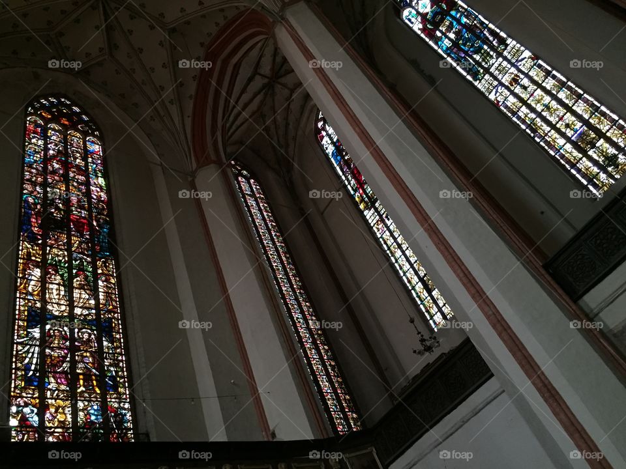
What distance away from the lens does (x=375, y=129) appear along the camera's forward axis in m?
7.65

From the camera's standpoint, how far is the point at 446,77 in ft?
36.2

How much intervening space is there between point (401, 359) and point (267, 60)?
8372mm

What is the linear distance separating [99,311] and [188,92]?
250 inches

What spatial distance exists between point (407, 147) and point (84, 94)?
951 cm

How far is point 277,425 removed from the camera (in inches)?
334

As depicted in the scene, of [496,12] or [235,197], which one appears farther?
[235,197]

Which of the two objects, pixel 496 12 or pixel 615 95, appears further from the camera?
pixel 496 12

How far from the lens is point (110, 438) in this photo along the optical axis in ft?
25.9

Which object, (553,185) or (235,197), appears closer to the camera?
(553,185)

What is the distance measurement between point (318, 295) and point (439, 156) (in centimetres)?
668

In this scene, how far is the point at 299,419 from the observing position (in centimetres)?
833

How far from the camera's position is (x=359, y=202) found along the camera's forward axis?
1351 cm

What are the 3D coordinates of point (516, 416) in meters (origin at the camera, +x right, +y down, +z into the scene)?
(2.66, 2.39, 7.02)

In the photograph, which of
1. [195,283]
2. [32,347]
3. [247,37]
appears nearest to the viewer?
[32,347]

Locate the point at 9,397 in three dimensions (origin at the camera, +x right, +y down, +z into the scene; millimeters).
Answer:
(-4272, 2290, 7535)

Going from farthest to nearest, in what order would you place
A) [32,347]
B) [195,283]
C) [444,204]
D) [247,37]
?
1. [247,37]
2. [195,283]
3. [32,347]
4. [444,204]

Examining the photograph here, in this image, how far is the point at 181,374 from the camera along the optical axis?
31.0ft

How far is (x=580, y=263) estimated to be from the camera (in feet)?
19.4

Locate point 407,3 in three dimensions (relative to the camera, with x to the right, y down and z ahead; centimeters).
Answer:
(220, -535, 1239)

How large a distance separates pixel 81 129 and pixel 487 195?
939 centimetres

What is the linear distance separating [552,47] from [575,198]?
2466 millimetres

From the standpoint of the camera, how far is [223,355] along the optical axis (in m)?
9.73
